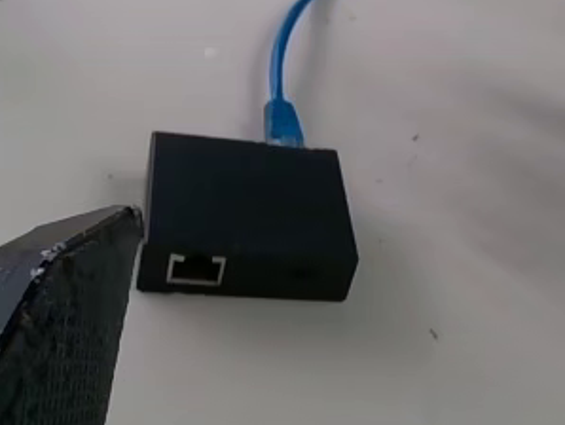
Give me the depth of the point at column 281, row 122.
Its depth is about 24.1 cm.
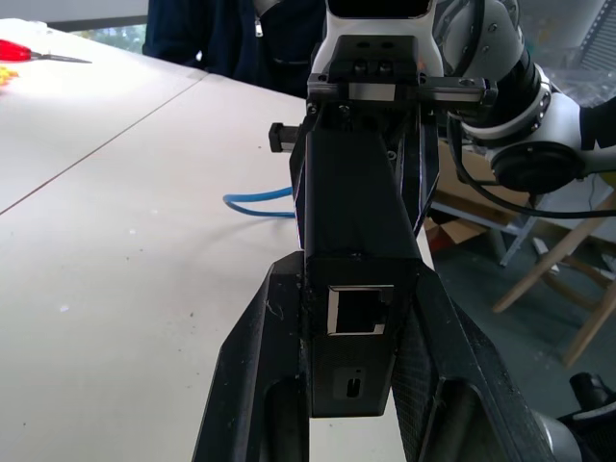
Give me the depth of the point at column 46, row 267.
Its depth is about 27.3 cm.
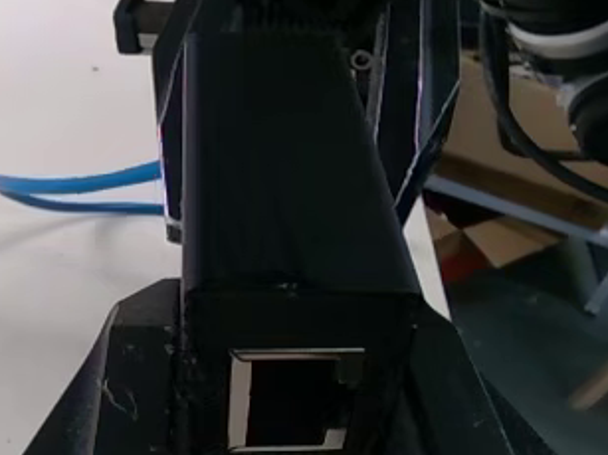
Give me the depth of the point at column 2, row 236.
Its depth is about 33.7 cm.
